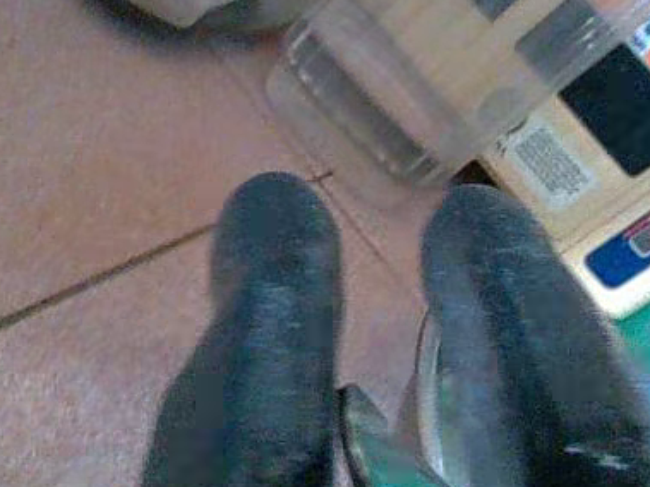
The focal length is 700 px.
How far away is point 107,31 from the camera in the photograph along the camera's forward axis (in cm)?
20.1

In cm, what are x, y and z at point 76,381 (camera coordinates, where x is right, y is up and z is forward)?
(-4.6, -2.6, 13.2)

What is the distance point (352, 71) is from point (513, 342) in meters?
0.196

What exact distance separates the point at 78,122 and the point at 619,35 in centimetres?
19.9

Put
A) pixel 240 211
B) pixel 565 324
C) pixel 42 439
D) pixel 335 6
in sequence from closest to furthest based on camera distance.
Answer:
pixel 565 324
pixel 240 211
pixel 42 439
pixel 335 6

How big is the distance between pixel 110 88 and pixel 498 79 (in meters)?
0.151

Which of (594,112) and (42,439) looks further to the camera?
(594,112)

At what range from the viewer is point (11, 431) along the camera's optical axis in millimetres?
118

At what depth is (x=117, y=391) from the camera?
0.136 metres

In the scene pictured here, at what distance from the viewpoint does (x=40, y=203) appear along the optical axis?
0.490 feet

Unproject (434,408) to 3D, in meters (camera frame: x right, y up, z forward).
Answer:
(0.031, -0.046, 0.197)

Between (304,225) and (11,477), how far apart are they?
0.066 metres

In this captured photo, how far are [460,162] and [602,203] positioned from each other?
0.210 feet

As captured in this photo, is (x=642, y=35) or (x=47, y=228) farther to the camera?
(x=642, y=35)

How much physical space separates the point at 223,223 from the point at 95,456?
0.054 meters

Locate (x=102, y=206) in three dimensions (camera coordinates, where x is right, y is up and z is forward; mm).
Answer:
(-52, 9, 161)

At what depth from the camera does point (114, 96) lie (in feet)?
0.611

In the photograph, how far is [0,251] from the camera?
0.445 feet

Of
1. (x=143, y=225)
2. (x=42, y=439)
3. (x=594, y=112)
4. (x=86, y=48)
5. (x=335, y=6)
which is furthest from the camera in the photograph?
(x=594, y=112)

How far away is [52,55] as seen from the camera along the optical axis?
179 mm

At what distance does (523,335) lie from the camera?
0.220ft

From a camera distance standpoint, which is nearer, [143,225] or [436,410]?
[143,225]

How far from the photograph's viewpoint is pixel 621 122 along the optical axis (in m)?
0.266
